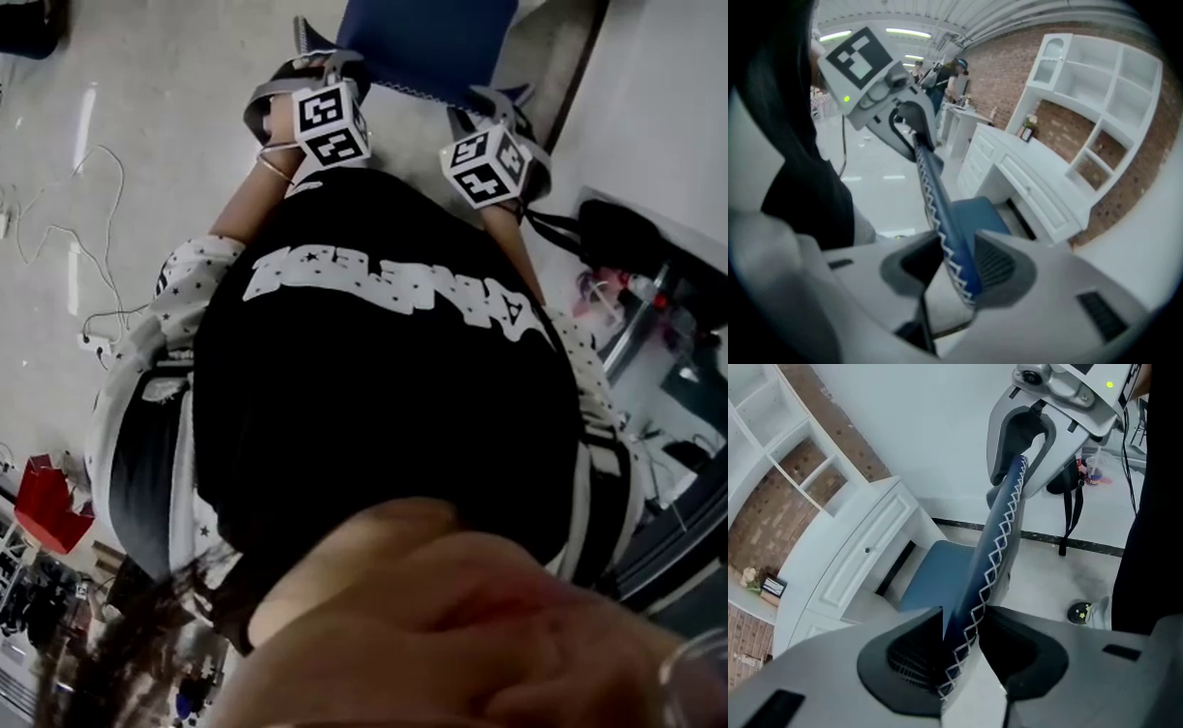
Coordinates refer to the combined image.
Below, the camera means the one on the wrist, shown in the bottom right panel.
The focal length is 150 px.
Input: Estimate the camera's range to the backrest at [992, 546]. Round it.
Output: 10 cm
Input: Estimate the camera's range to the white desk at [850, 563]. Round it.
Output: 47 cm
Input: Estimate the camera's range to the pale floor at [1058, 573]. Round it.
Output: 74 cm
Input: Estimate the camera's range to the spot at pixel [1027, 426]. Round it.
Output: 13 cm
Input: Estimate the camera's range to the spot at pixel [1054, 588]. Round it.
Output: 71 cm
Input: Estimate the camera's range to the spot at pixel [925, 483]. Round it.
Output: 101 cm
